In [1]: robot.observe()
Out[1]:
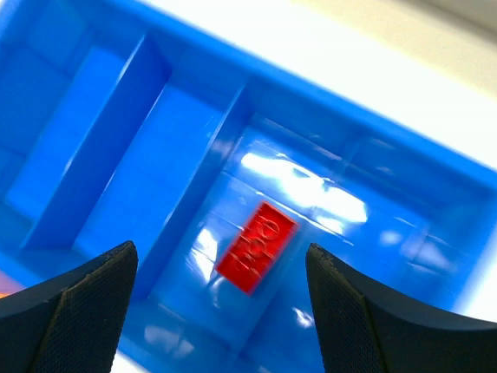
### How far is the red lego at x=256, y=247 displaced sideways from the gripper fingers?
0.9 inches to the right

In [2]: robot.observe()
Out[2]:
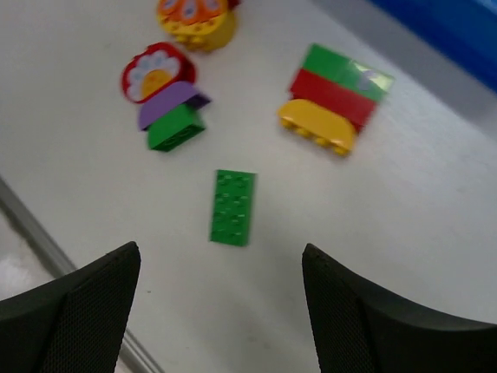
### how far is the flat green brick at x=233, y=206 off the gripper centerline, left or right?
0.2 inches to the right

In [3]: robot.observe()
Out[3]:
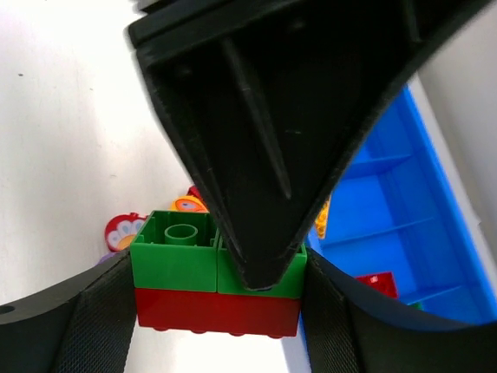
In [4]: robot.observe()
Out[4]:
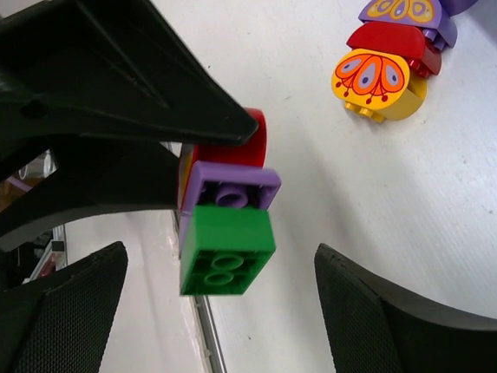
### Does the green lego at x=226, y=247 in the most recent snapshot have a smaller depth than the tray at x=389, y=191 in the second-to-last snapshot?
yes

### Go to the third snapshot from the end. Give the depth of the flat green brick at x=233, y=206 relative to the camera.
11.5 inches

